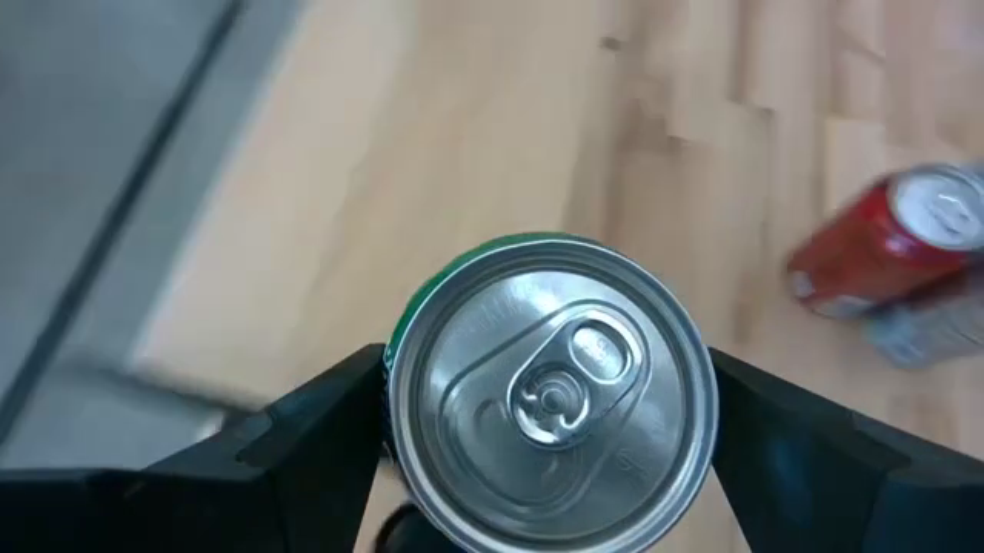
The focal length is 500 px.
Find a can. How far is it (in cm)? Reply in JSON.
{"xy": [551, 389], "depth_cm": 8.4}
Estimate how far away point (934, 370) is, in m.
0.355
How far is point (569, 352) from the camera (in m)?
0.085
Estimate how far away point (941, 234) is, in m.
0.263
